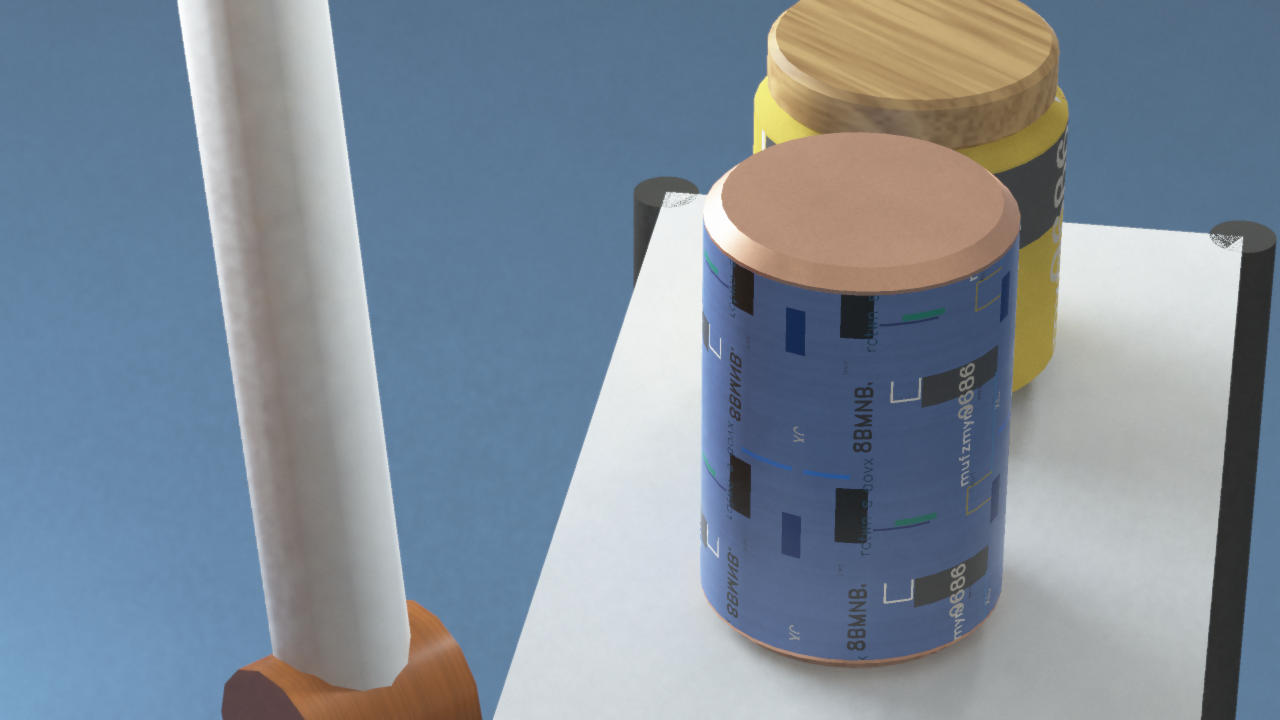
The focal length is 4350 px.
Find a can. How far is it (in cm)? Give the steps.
Location: (856, 396)
Endpoints: (851, 667), (864, 132)
Size in the image = sqrt((864 - 851)**2 + (667 - 132)**2) = 535 px
Actual size ~ 12.8 cm
Depth = focal length * actual size / size in the image = 4350 * 12.8 / 535 = 104.1 cm
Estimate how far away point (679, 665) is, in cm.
104.2
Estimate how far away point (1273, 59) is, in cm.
228.9
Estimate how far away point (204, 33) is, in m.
1.377
